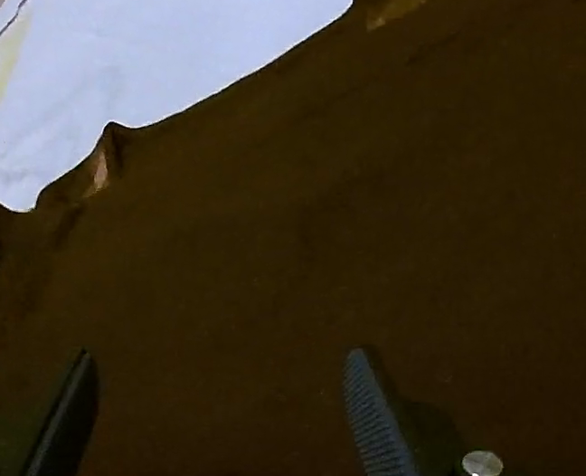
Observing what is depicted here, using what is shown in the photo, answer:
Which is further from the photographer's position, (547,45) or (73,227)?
(73,227)

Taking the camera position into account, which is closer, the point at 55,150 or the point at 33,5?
the point at 55,150

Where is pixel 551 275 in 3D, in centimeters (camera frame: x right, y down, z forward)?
(7.1, 1.1, 14.0)

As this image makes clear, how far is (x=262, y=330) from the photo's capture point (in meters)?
0.202

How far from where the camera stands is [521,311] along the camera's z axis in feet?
0.473

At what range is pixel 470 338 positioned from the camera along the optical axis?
5.95 inches

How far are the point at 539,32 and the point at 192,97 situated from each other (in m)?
0.206

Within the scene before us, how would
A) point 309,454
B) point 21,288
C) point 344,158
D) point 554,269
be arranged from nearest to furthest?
point 554,269 → point 309,454 → point 344,158 → point 21,288

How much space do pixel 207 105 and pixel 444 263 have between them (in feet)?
0.554

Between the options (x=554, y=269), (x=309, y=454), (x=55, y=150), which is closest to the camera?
(x=554, y=269)

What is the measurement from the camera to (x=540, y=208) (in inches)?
5.61

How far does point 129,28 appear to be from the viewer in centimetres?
41.5

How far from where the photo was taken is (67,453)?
0.307 feet

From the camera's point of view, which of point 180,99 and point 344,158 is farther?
point 180,99

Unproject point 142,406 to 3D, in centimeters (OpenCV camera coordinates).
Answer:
(-6.1, 7.0, 21.6)

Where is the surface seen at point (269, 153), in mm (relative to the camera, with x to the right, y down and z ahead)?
(-10, -35, 230)

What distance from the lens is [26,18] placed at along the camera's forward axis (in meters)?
0.699

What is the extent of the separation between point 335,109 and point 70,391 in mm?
152

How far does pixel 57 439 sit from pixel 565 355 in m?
0.121

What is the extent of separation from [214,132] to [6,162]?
338 millimetres

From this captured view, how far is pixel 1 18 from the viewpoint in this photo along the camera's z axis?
82.9 cm

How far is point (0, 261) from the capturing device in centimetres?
33.2

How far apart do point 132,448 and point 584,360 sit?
0.168 m
